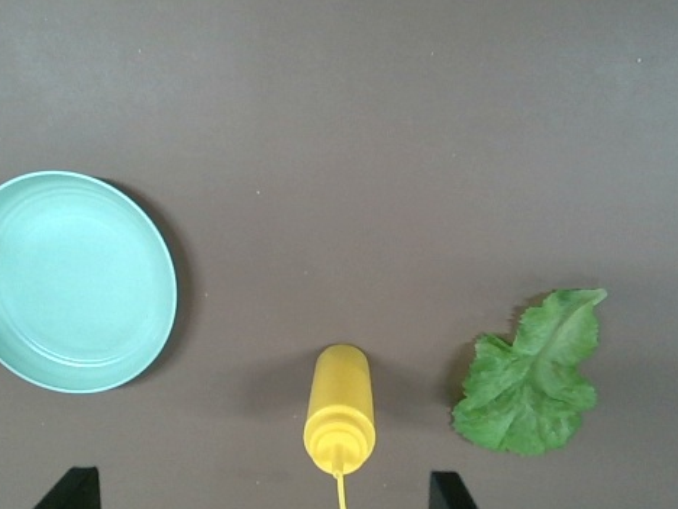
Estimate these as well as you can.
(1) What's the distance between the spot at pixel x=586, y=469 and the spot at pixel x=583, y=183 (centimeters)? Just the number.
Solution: 25.9
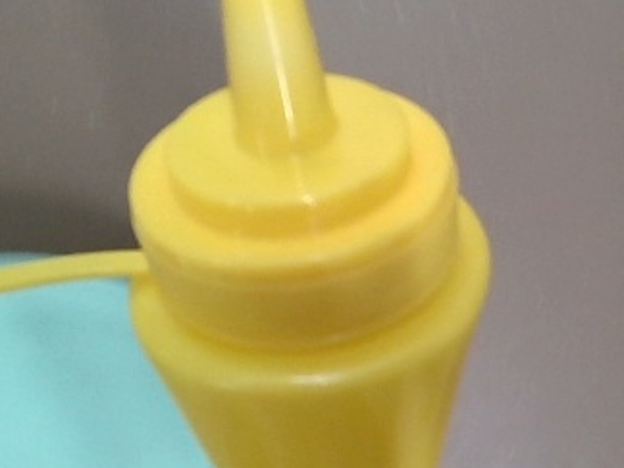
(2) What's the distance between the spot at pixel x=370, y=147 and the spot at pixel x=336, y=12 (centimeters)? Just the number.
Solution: 22.6
